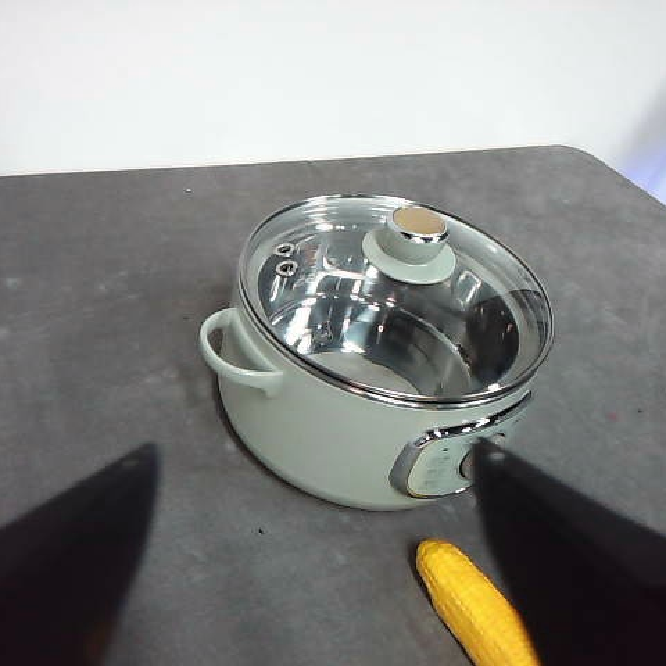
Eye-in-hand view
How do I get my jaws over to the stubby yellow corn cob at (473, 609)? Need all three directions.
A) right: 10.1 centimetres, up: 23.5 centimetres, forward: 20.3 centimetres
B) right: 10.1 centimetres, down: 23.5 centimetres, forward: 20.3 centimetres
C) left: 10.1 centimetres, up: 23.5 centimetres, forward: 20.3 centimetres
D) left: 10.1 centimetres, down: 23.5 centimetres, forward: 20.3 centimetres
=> B)
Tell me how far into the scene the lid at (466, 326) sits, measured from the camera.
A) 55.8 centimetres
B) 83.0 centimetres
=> A)
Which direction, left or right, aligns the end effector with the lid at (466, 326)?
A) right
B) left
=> A)
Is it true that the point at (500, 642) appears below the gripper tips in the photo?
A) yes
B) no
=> A)
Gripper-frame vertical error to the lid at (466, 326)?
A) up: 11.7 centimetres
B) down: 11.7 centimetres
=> B)
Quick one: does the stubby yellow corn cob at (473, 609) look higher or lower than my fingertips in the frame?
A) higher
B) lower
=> B)
